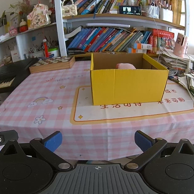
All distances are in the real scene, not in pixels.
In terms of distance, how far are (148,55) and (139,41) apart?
0.429 feet

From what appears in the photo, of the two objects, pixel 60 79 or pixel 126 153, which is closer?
pixel 126 153

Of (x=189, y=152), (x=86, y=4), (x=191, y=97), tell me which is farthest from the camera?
(x=86, y=4)

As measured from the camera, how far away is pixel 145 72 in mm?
303

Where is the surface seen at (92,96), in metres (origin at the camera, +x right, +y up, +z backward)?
(-0.012, 0.003, -0.345)

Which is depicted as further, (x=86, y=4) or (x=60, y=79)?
(x=86, y=4)

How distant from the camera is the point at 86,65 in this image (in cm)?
69.5

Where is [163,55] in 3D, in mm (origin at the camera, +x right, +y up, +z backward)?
(441, 283, -647)

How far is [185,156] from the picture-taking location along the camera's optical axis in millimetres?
51

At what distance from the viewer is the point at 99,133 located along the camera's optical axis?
0.295 meters

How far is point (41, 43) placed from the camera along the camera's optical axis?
910 mm

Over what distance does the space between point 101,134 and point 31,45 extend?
109.6 centimetres

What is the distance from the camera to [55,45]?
2.967ft

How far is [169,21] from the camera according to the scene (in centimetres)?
58.5

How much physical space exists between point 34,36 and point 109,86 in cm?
105.2

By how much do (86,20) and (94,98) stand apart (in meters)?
0.793

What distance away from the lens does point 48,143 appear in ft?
0.303

